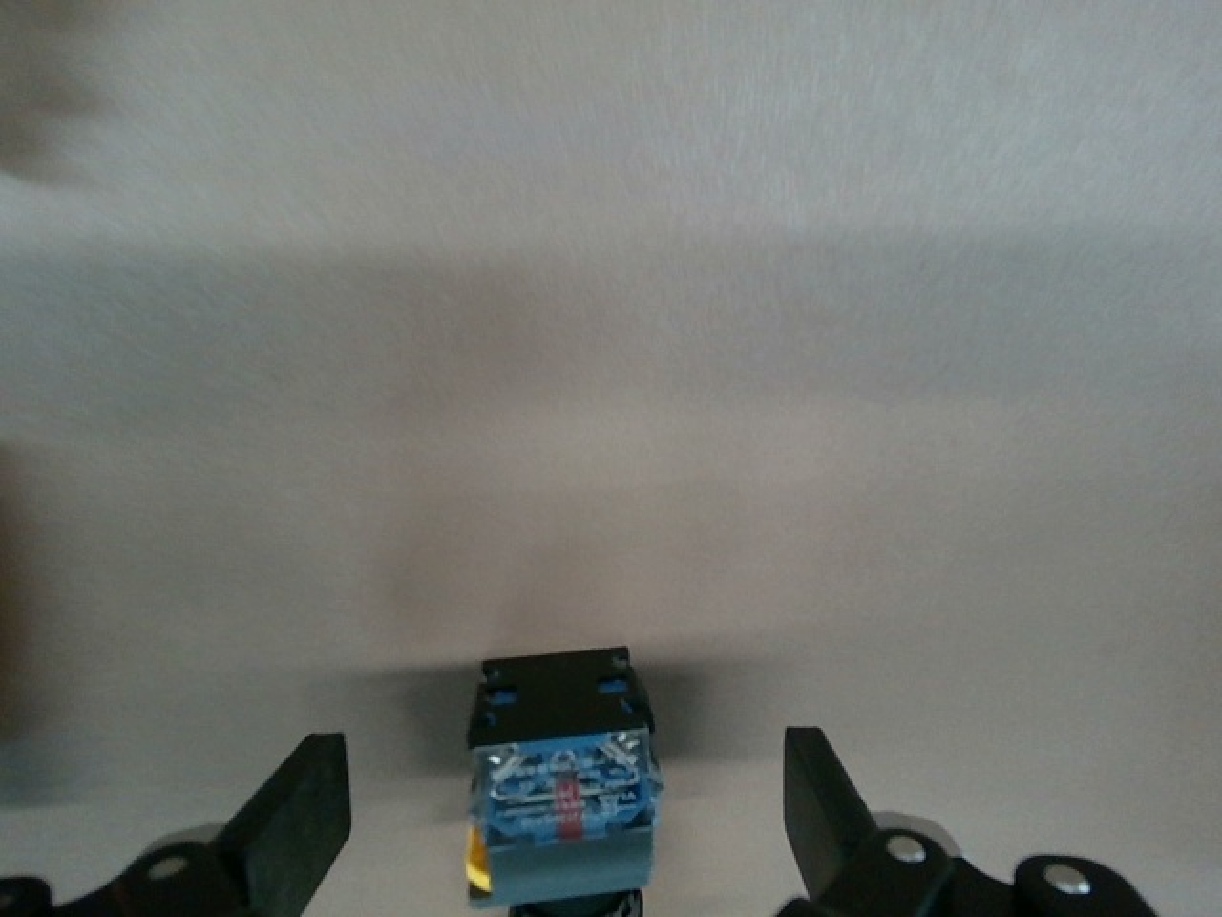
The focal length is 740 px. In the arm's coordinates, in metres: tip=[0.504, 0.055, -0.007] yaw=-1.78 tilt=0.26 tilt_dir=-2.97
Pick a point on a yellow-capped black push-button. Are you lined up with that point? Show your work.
Yellow-capped black push-button: pixel (560, 789)
Where the gripper would land: (570, 746)
Gap right in the picture ≈ -0.003 m
Gap up in the picture ≈ 0.009 m (measured parallel to the ground, though from here the point appears below the landing spot)
Picture right, in the arm's axes = (cos(yaw), sin(yaw)) = (cos(-1.78), sin(-1.78)) = (-0.208, -0.978)
Picture up, in the arm's axes = (-sin(yaw), cos(yaw)) = (0.978, -0.208)
Move = gap right × picture right + gap up × picture up = -0.003 × (-0.208, -0.978) + 0.009 × (0.978, -0.208) = (0.009, 0.001) m
New position = tip + move = (0.504, 0.055) + (0.009, 0.001) = (0.513, 0.056) m
Distance to move = √(0.009² + 0.001²) = 0.009 m
Lined up (within 0.02 m)? 0.009 < 0.02, so yes
